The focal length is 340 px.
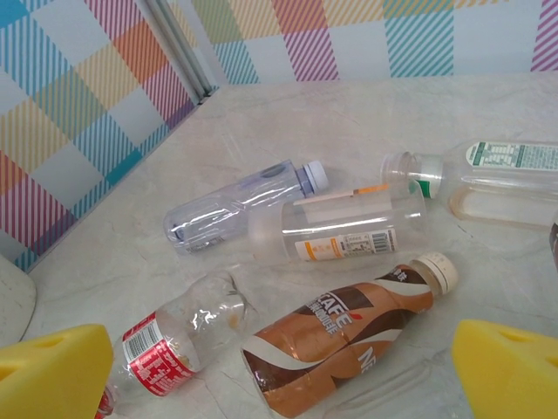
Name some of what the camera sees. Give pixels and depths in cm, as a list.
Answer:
- brown coffee bottle (349, 336): 21.8 cm

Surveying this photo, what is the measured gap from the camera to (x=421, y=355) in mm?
242

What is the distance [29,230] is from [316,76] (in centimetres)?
54.8

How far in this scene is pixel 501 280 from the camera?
0.257 meters

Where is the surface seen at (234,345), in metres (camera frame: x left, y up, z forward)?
(0.036, -0.118, 0.300)

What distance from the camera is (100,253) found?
46.1cm

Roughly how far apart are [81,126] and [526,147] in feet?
2.096

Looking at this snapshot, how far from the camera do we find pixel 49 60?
1.778 ft

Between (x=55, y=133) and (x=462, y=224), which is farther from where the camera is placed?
(x=55, y=133)

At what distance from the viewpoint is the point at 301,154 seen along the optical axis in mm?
455

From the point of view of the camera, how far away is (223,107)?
63.6 cm

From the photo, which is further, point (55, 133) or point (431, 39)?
point (55, 133)

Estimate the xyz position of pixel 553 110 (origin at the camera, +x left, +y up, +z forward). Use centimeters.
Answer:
(-29.0, 10.4, 35.3)

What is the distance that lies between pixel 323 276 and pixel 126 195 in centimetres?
36.9

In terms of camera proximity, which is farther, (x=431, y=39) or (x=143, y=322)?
(x=431, y=39)

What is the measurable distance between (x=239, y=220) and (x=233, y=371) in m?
0.148

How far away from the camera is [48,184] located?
573 millimetres

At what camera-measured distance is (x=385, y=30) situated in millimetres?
474
